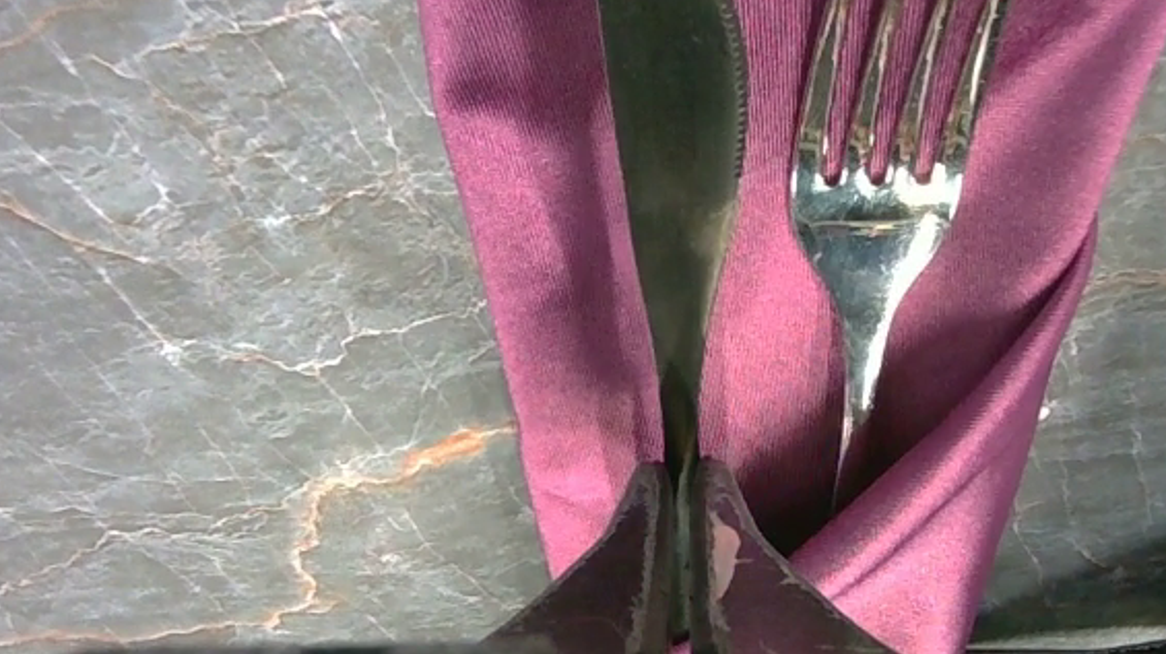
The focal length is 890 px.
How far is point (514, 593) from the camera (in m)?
0.21
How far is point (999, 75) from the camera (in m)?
0.12
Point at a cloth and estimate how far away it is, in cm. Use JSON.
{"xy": [896, 560], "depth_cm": 17.2}
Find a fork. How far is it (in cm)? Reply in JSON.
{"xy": [871, 209], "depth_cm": 13.8}
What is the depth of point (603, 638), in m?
0.08
